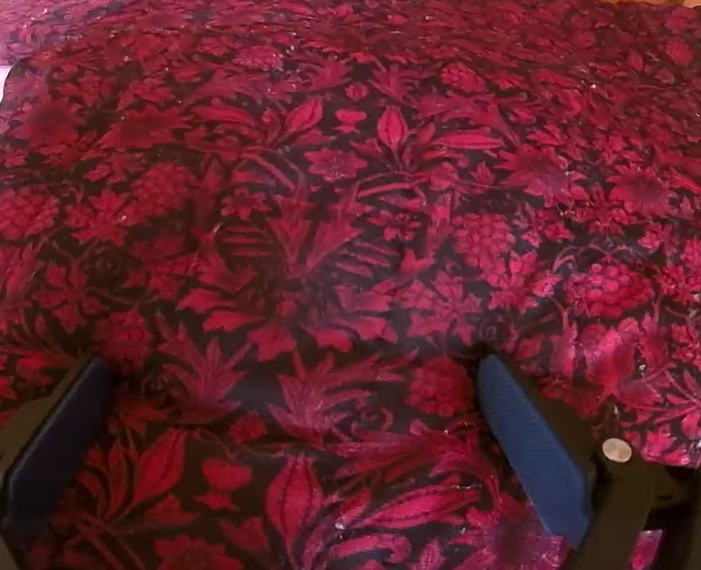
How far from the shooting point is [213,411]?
9.5 centimetres

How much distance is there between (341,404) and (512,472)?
44 mm

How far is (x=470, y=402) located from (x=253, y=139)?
10.5 cm

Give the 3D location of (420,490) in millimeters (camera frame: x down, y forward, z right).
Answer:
(45, 89, 16)

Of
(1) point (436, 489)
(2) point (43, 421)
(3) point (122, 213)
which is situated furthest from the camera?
(3) point (122, 213)

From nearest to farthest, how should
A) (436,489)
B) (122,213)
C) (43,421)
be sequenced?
(43,421)
(436,489)
(122,213)

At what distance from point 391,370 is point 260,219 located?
0.055 meters

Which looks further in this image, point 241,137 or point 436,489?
point 241,137

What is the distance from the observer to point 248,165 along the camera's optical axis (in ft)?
0.431

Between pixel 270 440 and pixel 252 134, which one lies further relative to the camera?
pixel 252 134

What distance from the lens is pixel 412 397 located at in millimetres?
103

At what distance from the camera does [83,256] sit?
0.106 meters

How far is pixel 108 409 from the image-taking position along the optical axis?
91mm

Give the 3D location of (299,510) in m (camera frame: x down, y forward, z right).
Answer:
(0.048, 0.084, -0.009)

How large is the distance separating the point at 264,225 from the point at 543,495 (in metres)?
0.097

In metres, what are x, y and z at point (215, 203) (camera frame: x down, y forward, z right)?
(-0.023, 0.123, -0.039)

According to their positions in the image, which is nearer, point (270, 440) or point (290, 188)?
point (270, 440)

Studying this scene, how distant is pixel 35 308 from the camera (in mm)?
96

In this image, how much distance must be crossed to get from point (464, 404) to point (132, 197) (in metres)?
0.109

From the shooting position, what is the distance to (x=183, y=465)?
0.086 metres

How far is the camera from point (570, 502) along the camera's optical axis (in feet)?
0.209

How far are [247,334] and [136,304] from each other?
1.19 inches

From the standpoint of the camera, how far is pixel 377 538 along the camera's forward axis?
0.082 meters
